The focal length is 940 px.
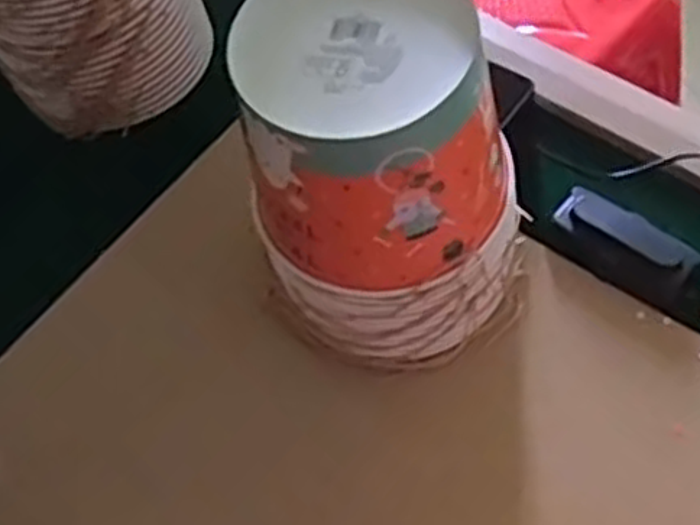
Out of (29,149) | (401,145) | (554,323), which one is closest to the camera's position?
(401,145)

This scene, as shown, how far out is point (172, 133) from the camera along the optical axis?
907 millimetres

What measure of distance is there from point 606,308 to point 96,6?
0.413 metres

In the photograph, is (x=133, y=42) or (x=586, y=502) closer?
(x=586, y=502)

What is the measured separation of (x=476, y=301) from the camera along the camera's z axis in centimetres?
58.7

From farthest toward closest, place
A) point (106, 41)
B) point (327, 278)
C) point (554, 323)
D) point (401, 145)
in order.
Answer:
1. point (106, 41)
2. point (554, 323)
3. point (327, 278)
4. point (401, 145)

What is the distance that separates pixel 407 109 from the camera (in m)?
0.460

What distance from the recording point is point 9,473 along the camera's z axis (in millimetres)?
614

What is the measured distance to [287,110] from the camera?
18.26 inches

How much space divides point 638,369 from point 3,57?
0.516 m

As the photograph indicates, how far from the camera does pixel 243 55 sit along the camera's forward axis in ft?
1.564

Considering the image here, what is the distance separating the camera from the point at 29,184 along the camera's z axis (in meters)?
0.879

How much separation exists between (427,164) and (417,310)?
130mm

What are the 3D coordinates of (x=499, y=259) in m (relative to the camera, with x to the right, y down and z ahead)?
(0.096, -0.002, 0.598)

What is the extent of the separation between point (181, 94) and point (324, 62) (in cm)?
32.4

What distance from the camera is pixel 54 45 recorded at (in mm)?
687

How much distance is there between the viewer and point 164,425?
637 mm

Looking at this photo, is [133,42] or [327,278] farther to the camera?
[133,42]

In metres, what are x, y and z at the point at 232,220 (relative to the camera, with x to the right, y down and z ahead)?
(-0.082, -0.029, 0.659)

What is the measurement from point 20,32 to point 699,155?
49.1 centimetres

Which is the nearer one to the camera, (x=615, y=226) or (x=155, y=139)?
(x=615, y=226)

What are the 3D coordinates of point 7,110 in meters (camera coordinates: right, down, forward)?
(-0.309, -0.138, 0.864)

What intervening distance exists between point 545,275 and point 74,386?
0.326 m
